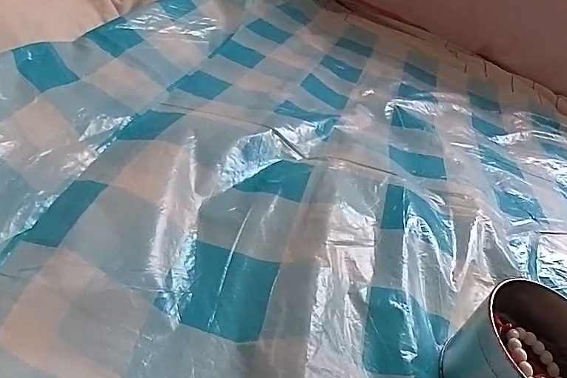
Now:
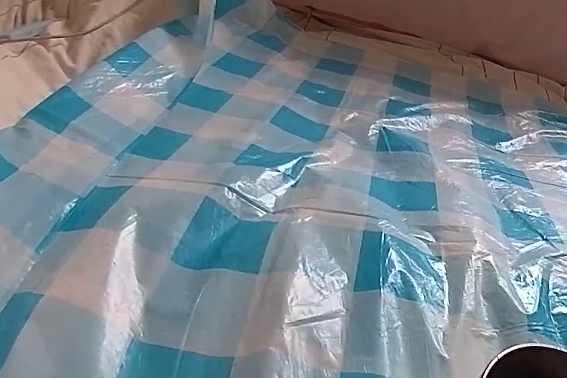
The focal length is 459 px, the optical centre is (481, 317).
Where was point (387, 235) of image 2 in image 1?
[407, 190]
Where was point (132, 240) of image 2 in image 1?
[190, 156]
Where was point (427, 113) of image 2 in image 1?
[434, 100]
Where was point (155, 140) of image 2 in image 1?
[199, 81]
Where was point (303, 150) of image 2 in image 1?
[330, 113]
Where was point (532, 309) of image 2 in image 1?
[523, 268]
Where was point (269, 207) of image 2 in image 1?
[305, 153]
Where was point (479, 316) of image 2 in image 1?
[481, 265]
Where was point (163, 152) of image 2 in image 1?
[208, 92]
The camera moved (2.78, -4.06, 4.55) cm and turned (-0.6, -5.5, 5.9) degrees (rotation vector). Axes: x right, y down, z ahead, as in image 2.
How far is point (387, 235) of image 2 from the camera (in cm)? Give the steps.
Same point in image 1: (407, 190)
Lens distortion: small
Without the rotation = (407, 190) rotated by (0.6, 5.5, -5.9) degrees = (439, 192)
Shift in x = 439 − 387 = 52 px
Pixels from centre = 439 − 481 = -42 px
Depth = (focal length × move right − pixels from centre × move ahead) / shift = (459 × 2.78 − (-42) × 4.55) / 52 = (1276.02 − (-191.1)) / 52 = 1467.12 / 52 = 28.2 cm
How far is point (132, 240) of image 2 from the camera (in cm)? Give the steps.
Same point in image 1: (190, 156)
Lens distortion: too large to triangulate
Depth ≈ 19.6 cm
